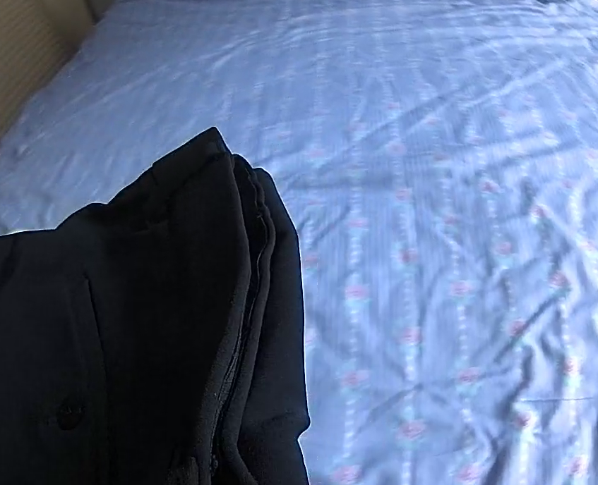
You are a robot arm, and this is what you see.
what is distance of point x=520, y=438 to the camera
29.6 centimetres, roughly.
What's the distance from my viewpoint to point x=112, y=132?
77.8 centimetres.
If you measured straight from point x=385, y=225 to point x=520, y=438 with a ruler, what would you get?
~25.1 centimetres
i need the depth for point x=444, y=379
It's roughly 34.3 centimetres from the lens.
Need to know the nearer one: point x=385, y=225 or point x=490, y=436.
Point x=490, y=436.
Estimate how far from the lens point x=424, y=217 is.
I'd estimate 45.4 centimetres.
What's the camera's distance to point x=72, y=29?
Roughly 197.6 centimetres from the viewpoint.
